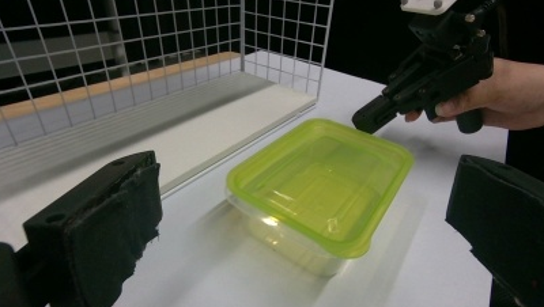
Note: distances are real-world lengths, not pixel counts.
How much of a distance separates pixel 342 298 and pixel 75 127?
0.325 m

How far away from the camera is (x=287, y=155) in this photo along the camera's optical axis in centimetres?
29.1

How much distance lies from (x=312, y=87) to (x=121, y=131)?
0.311 meters

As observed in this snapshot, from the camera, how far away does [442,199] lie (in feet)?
0.967

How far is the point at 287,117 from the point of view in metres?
0.400

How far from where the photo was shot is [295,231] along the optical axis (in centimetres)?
19.6

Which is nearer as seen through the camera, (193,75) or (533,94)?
(533,94)

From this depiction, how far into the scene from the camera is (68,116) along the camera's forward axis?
338mm

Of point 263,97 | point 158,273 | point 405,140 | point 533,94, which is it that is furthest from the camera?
point 263,97

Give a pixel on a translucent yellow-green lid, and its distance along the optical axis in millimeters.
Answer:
(324, 181), 295 millimeters

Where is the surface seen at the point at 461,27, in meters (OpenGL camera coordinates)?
(0.159, 0.106, -0.243)

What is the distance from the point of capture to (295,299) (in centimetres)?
19.8

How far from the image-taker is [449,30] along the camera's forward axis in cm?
24.8

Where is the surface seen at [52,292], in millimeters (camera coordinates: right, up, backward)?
(-43, -27, -58)

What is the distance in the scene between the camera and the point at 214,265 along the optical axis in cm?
21.5

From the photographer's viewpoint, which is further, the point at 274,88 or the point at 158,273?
the point at 274,88

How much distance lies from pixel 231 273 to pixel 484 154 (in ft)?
1.153

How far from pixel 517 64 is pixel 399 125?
0.158m
